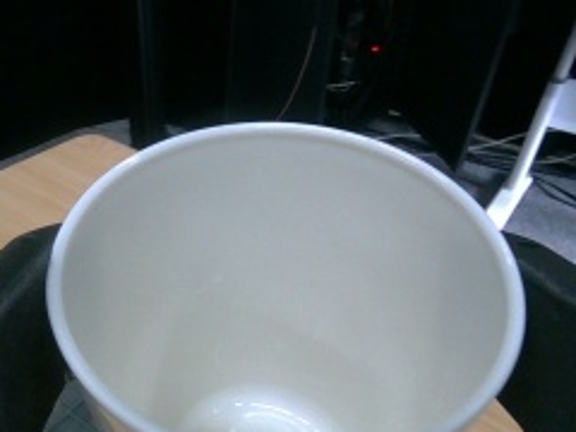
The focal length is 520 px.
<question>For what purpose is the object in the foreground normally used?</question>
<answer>Holding liquids or other contents</answer>
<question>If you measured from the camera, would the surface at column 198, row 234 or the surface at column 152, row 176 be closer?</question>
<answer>surface at column 152, row 176</answer>
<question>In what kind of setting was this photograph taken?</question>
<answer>An indoor room with equipment and cables</answer>
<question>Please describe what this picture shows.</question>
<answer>The picture shows a close view into a pale, round, open-topped container that appears empty, with wooden surfaces, dark equipment and cables behind it.</answer>
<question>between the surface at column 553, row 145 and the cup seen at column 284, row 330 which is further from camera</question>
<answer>surface at column 553, row 145</answer>
